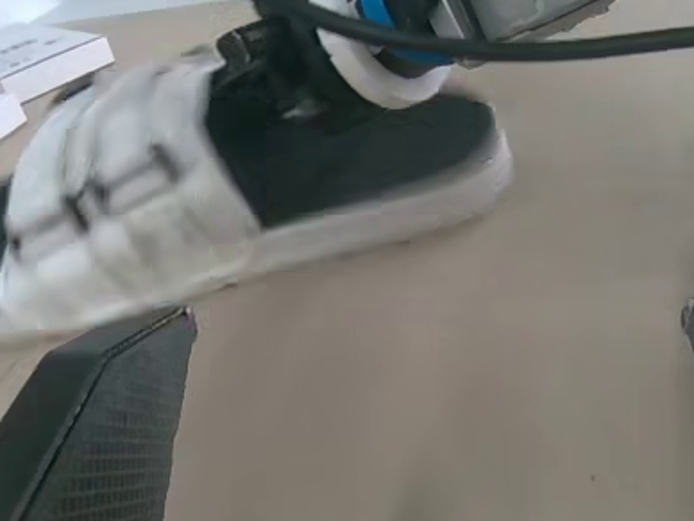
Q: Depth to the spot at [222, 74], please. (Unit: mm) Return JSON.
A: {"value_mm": 282}
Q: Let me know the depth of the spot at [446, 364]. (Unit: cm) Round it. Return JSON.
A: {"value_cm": 23}
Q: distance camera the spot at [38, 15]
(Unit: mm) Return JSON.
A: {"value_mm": 815}
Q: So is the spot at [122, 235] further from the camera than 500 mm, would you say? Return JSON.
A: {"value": false}
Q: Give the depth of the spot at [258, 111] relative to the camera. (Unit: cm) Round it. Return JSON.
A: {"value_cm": 29}
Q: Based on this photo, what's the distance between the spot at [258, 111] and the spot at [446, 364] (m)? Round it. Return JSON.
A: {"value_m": 0.13}
